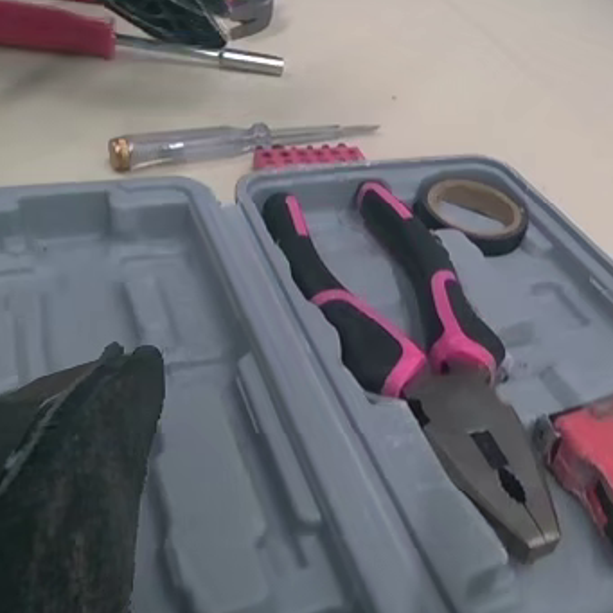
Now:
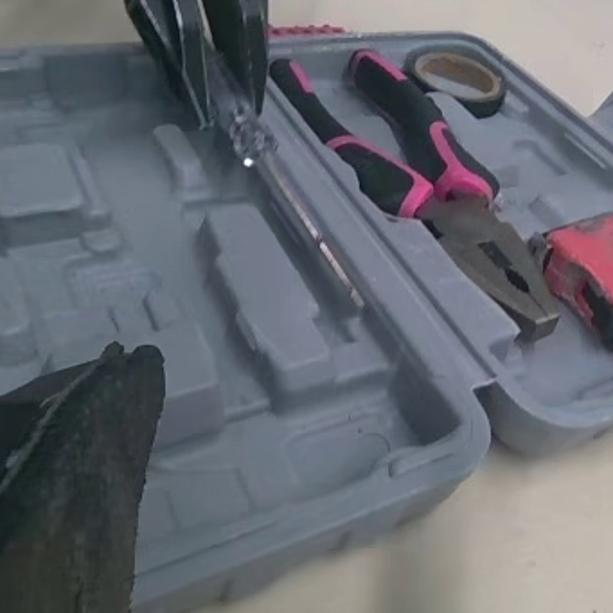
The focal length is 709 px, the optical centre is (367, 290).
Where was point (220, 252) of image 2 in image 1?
[162, 450]
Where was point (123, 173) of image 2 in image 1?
[81, 335]
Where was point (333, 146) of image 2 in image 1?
[319, 303]
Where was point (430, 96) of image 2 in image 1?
[439, 235]
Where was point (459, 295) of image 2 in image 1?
[437, 510]
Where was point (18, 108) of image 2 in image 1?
out of view
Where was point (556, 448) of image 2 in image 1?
out of view
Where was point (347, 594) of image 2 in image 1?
out of view
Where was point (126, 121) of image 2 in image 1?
[100, 268]
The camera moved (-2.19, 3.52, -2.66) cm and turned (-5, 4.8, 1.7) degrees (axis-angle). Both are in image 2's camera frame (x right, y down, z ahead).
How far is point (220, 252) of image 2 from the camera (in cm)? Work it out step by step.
In image 1: (162, 450)
Lens distortion: small
Corrected for the turn = (162, 450) rotated by (5, -4.8, -1.7) degrees = (104, 396)
Disparity in y = 396 - 252 = 144 px
Pixels from centre = 396 - 290 = 106 px
Depth = (focal length * move down - pixels from centre * move ahead) / disparity = (709 * 3.52 - 106 * (-2.66)) / 144 = (2495.68 - (-281.96)) / 144 = 2777.64 / 144 = 19.3 cm
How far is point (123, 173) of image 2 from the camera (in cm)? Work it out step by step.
In image 1: (81, 335)
Lens distortion: small
Corrected for the turn = (81, 335) rotated by (5, -4.8, -1.7) degrees = (11, 283)
Disparity in x = 11 - 123 = -112 px
Pixels from centre = 11 - 367 = -356 px
Depth = (focal length * move right - pixels from centre * move ahead) / disparity = (709 * (-2.19) - (-356) * (-2.66)) / (-112) = (-1552.71 - 946.96) / (-112) = -2499.67 / (-112) = 22.3 cm
